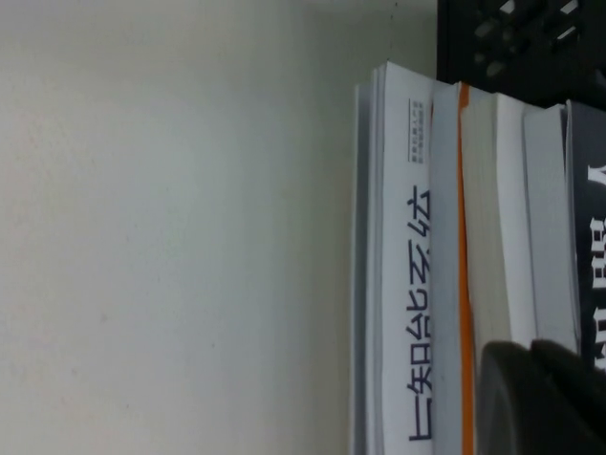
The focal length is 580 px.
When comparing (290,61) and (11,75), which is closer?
(11,75)

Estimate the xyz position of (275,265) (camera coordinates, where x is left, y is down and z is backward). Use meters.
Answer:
(0.014, 0.019, -0.291)

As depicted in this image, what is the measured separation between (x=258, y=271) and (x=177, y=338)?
0.172 feet

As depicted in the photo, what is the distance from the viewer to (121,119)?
25.5cm

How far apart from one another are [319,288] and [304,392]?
0.176 ft

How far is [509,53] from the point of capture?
0.31 metres

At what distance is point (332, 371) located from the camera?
11.86 inches

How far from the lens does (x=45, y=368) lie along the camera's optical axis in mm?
222

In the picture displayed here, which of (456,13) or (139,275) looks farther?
(456,13)

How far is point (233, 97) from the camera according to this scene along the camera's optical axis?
29.2cm

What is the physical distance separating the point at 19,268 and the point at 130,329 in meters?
0.05

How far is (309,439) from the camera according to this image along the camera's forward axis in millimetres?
284

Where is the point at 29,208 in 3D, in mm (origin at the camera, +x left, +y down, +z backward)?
(107, -7, -227)

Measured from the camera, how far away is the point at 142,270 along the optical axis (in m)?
0.25

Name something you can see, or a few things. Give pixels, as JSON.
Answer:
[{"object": "orange-edged book", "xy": [463, 277]}]

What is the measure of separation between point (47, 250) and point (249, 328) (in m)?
0.10

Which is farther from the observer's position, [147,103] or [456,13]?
[456,13]

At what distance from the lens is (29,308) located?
22.2 centimetres
